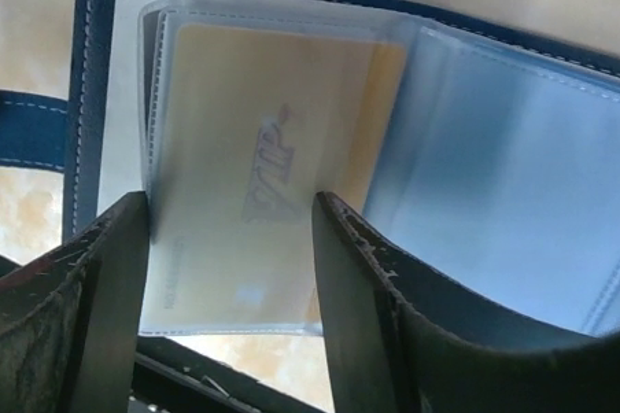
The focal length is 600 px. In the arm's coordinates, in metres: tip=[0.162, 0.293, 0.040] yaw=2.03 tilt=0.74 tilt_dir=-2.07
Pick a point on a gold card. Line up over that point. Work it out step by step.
Gold card: at (281, 98)
Spot straight below the gripper: (231, 203)
Gap right in the image ≈ 0.011 m
Gap up in the image ≈ 0.027 m
Image right, in the arm's axes = (cos(yaw), sin(yaw)) = (cos(2.03), sin(2.03)) = (-0.443, 0.896)
Image up, in the arm's axes = (-sin(yaw), cos(yaw)) = (-0.896, -0.443)
Move = gap right × image right + gap up × image up = 0.011 × (-0.443, 0.896) + 0.027 × (-0.896, -0.443) = (-0.029, -0.002) m
New position = tip + move = (0.162, 0.293) + (-0.029, -0.002) = (0.133, 0.291) m
Length of the move = √((-0.029)² + (-0.002)²) = 0.029 m
Lined up before moving (within 0.02 m)? 0.029 ≥ 0.02, so no
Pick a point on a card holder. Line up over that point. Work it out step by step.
Card holder: at (579, 172)
Spot straight below the gripper: (231, 203)
Gap right in the image ≈ 0.076 m
Gap up in the image ≈ 0.015 m
Image right, in the arm's axes = (cos(yaw), sin(yaw)) = (cos(2.03), sin(2.03)) = (-0.443, 0.896)
Image up, in the arm's axes = (-sin(yaw), cos(yaw)) = (-0.896, -0.443)
Move = gap right × image right + gap up × image up = 0.076 × (-0.443, 0.896) + 0.015 × (-0.896, -0.443) = (-0.047, 0.061) m
New position = tip + move = (0.162, 0.293) + (-0.047, 0.061) = (0.115, 0.354) m
Length of the move = √((-0.047)² + 0.061²) = 0.077 m
Lined up before moving (within 0.02 m)? 0.077 ≥ 0.02, so no
